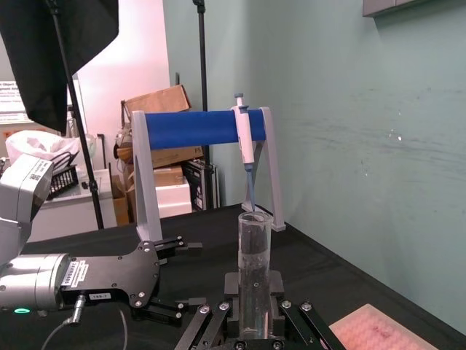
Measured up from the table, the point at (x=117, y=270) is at 125 mm.
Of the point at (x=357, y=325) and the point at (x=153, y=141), the point at (x=153, y=141) is higher.
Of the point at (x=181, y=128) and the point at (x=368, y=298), the point at (x=368, y=298) is lower.
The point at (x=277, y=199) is 65 mm above the table.
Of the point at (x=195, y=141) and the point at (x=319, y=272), the point at (x=195, y=141) is higher.
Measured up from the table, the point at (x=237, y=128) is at 230 mm.
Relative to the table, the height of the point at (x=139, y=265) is 125 mm.
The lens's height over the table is 313 mm.
